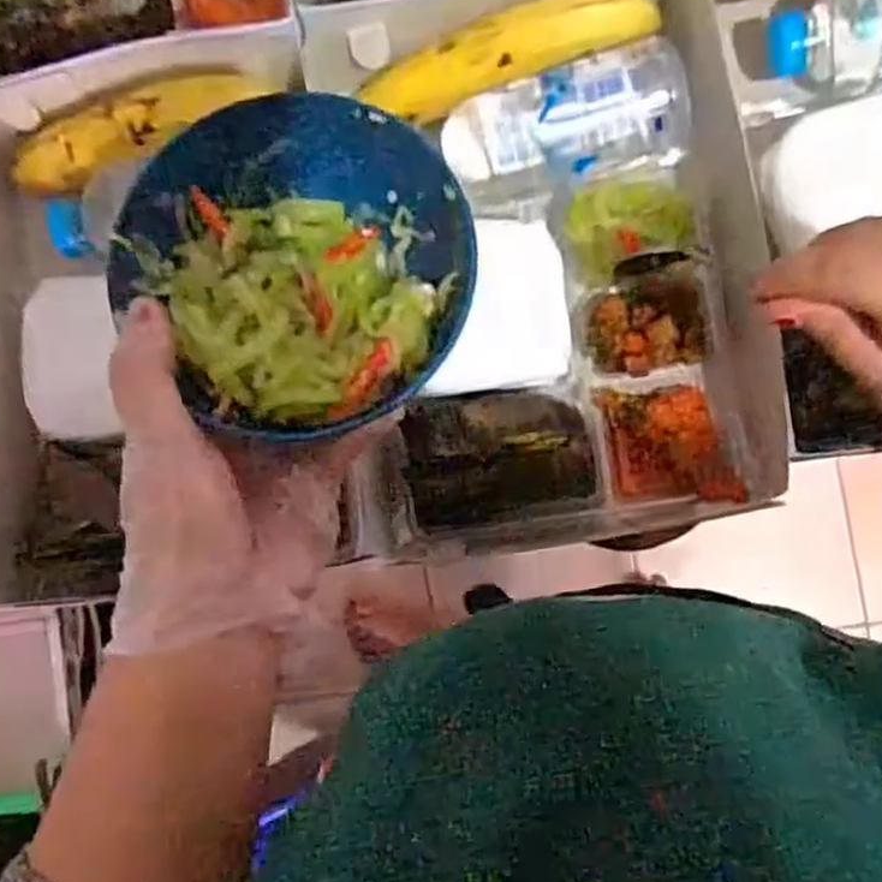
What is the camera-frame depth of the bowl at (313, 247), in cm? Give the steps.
Edge pixels: (106, 268), (477, 268)
True size across the line of sight ~ 15.0 cm
Apparent size = 477 - 106 = 371 px
Focal length ~ 890 px
Depth = focal length * true size / apparent size = 890 * 15.0 / 371 = 36.0 cm
